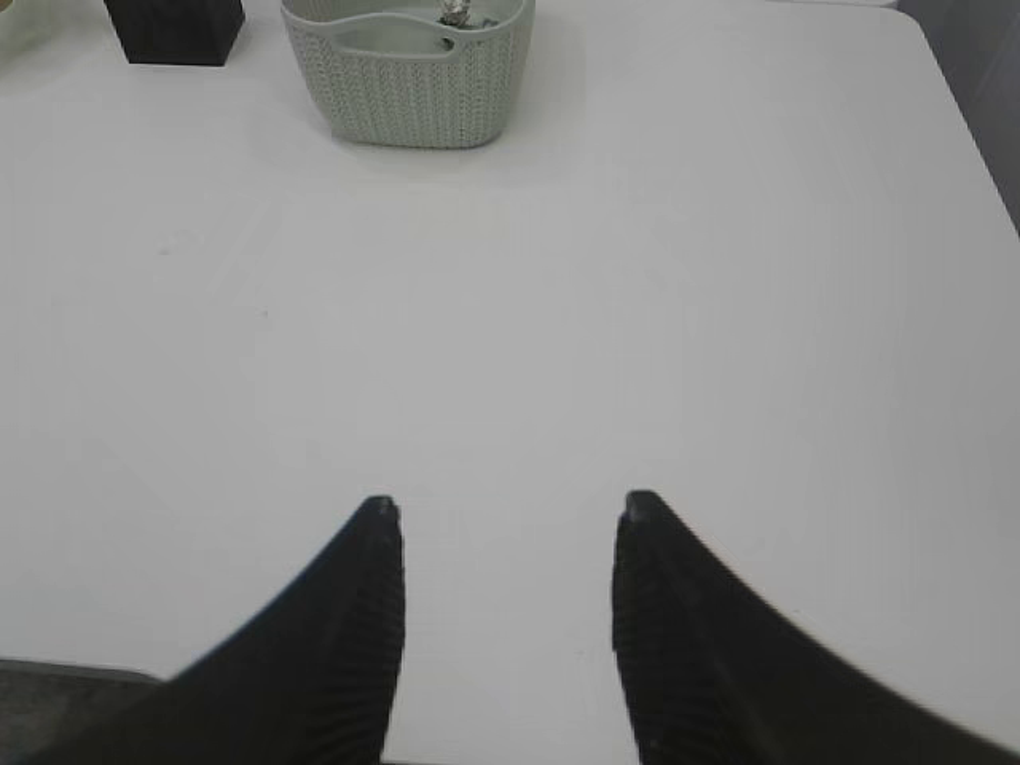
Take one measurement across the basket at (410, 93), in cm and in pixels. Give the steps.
Real size ≈ 13.7 cm
Opposite edges: (302, 74), (521, 74)
Size in the image = 521 − 302 = 219 px
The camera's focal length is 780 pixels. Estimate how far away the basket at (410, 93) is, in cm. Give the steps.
Distance = focal length × real size / size in the image = 780 × 13.7 / 219 = 48.8 cm
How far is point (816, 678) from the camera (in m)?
0.072
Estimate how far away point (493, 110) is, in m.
0.508
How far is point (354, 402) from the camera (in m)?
0.403
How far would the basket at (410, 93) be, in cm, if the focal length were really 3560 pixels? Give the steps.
Distance = focal length × real size / size in the image = 3560 × 13.7 / 219 = 222.7 cm
